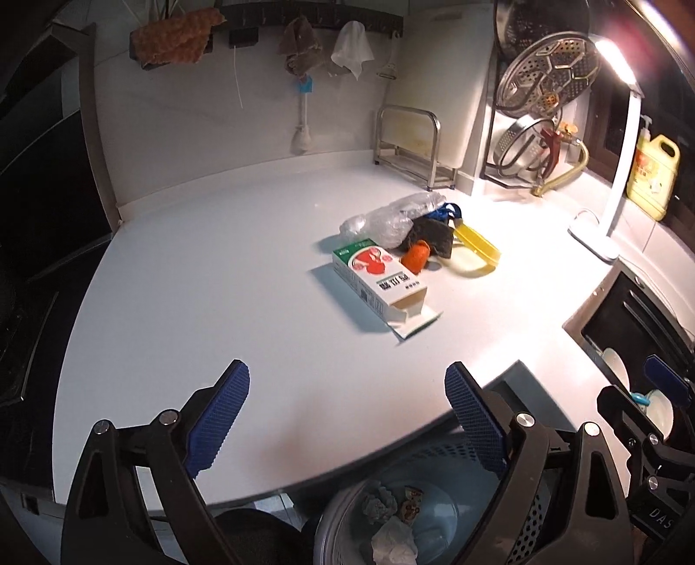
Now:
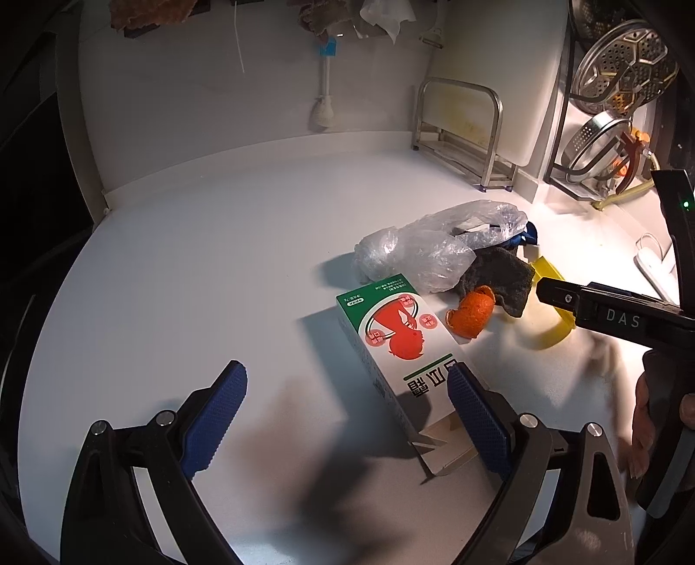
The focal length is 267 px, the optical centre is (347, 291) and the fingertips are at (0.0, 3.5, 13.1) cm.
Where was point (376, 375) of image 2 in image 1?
[361, 287]
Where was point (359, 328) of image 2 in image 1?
[348, 263]
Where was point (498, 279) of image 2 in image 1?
[431, 237]
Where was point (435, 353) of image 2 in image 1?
[392, 271]
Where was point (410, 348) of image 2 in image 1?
[378, 270]
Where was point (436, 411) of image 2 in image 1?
[397, 296]
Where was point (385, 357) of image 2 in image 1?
[365, 274]
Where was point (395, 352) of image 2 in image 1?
[370, 272]
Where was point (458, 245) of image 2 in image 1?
[401, 217]
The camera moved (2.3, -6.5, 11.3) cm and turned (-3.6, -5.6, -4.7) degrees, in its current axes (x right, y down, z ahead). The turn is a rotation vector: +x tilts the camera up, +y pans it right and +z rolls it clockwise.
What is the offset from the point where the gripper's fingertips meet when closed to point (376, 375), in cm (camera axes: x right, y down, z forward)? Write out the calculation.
Match in image 1: (361, 287)
Lens distortion: small
Without the rotation = (361, 287) rotated by (3.6, 5.6, 4.7) degrees = (388, 272)
Shift in y = 272 - 375 = -103 px
Pixels from centre = 272 - 291 = -19 px
Depth = (focal length * move down - pixels from centre * move ahead) / shift = (267 * (-6.5) - (-19) * 11.3) / (-103) = (-1735.5 - (-214.7)) / (-103) = -1520.8 / (-103) = 14.8 cm
Right of the camera ≈ 1.7 cm
Down from the camera ≈ 4.9 cm
From the fingertips = (right, down, depth) - fingertips = (1.7, 4.9, 14.8) - (0.0, 3.5, 13.1) = (1.7, 1.4, 1.7) cm
Between the fingers? no
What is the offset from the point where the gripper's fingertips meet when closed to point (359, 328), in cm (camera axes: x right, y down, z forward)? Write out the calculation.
Match in image 1: (348, 263)
Lens distortion: small
Without the rotation = (348, 263) rotated by (3.6, 5.6, 4.7) degrees = (377, 247)
Shift in y = 247 - 328 = -81 px
Pixels from centre = 247 - 291 = -44 px
Depth = (focal length * move down - pixels from centre * move ahead) / shift = (267 * (-6.5) - (-44) * 11.3) / (-81) = (-1735.5 - (-497.2)) / (-81) = -1238.3 / (-81) = 15.3 cm
Right of the camera = (x - centre x) * depth / focal length = (359 - 347) * 15.3 / 267 = 0.7 cm
Down from the camera = (y - centre y) * depth / focal length = (328 - 291) * 15.3 / 267 = 2.1 cm
From the fingertips = (right, down, depth) - fingertips = (0.7, 2.1, 15.3) - (0.0, 3.5, 13.1) = (0.7, -1.4, 2.2) cm
Between the fingers? no
